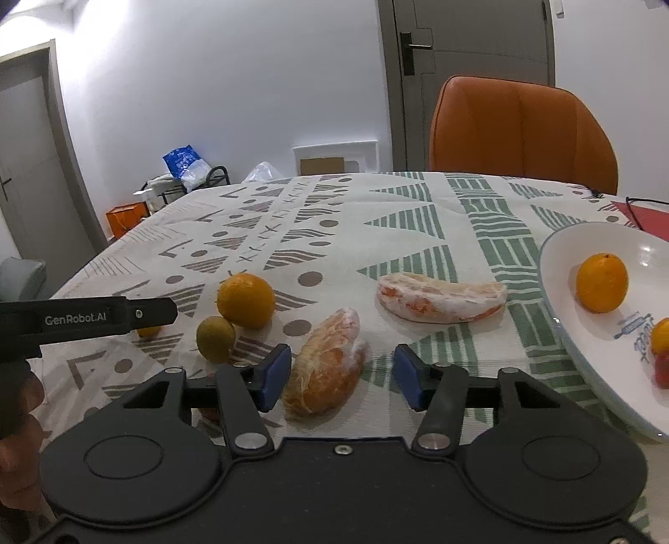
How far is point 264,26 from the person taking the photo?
48.57 inches

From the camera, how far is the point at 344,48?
1.269 meters

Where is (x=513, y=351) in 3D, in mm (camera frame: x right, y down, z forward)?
(98, 44, 158)

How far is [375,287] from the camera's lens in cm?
22.0

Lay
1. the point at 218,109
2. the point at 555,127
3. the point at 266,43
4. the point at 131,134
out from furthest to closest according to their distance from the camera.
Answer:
1. the point at 131,134
2. the point at 218,109
3. the point at 266,43
4. the point at 555,127

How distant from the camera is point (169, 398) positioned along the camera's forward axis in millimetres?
69

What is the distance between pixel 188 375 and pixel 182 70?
2.030 metres

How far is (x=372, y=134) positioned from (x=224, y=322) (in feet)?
5.122

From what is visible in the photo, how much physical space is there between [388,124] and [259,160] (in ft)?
2.537

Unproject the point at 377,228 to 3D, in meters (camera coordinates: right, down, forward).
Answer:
(0.032, -0.045, 0.291)

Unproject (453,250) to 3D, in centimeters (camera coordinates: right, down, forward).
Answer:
(9.1, -2.1, 24.8)

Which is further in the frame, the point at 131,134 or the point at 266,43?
the point at 131,134

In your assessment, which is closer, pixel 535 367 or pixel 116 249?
pixel 535 367

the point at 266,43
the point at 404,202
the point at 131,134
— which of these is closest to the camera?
the point at 404,202

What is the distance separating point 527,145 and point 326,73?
1.193 m

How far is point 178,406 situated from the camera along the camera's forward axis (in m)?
0.067

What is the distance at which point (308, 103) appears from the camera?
1477 mm

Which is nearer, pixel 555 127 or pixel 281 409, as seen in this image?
pixel 281 409

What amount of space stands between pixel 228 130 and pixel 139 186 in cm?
94.4

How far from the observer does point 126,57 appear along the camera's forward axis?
4.408 ft

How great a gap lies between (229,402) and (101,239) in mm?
2936

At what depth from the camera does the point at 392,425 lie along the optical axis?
0.136 meters

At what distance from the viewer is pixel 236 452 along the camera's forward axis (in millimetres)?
52
